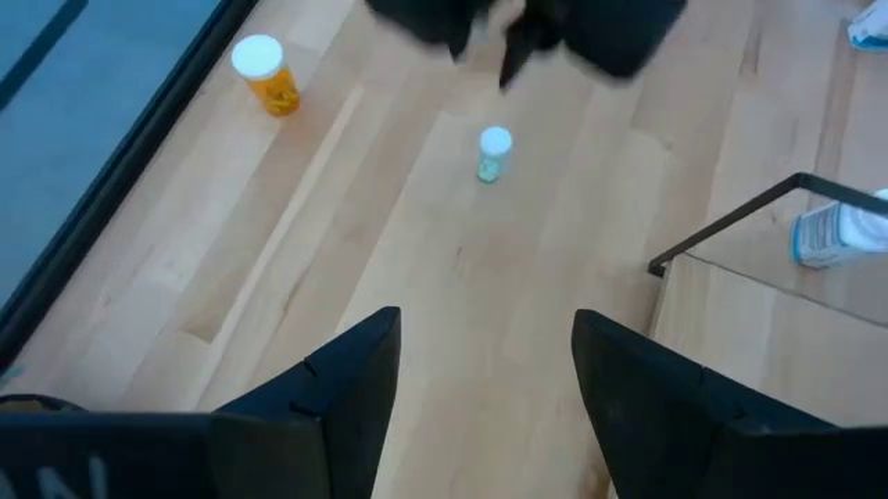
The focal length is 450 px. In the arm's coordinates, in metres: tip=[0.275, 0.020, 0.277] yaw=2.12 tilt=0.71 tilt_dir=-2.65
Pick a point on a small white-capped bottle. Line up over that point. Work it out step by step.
Small white-capped bottle: at (840, 233)
Where the gripper would land: (445, 394)
Offset right in the picture ≈ 0.332 m
Offset up in the picture ≈ 0.124 m
Picture right, in the arm's axes = (cos(yaw), sin(yaw)) = (cos(2.12), sin(2.12)) = (-0.522, 0.853)
Picture up, in the arm's axes = (-sin(yaw), cos(yaw)) = (-0.853, -0.522)
Move = offset right · picture right + offset up · picture up = 0.332 · (-0.522, 0.853) + 0.124 · (-0.853, -0.522) = (-0.279, 0.218) m
New position = tip + move = (0.275, 0.020) + (-0.279, 0.218) = (-0.004, 0.238) m
Length of the move = √((-0.279)² + 0.218²) = 0.354 m
Lined up before moving (within 0.02 m)? 0.354 ≥ 0.02, so no
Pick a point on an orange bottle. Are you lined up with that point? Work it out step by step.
Orange bottle: at (257, 54)
Where the gripper would land: (445, 394)
Offset right in the picture ≈ -0.171 m
Offset up in the picture ≈ 0.288 m
Picture right, in the arm's axes = (cos(yaw), sin(yaw)) = (cos(2.12), sin(2.12)) = (-0.522, 0.853)
Picture up, in the arm's axes = (-sin(yaw), cos(yaw)) = (-0.853, -0.522)
Move = offset right · picture right + offset up · picture up = -0.171 · (-0.522, 0.853) + 0.288 · (-0.853, -0.522) = (-0.156, -0.296) m
New position = tip + move = (0.275, 0.020) + (-0.156, -0.296) = (0.119, -0.276) m
Length of the move = √((-0.156)² + (-0.296)²) = 0.335 m
Lined up (within 0.02 m)? 0.335 ≥ 0.02, so no
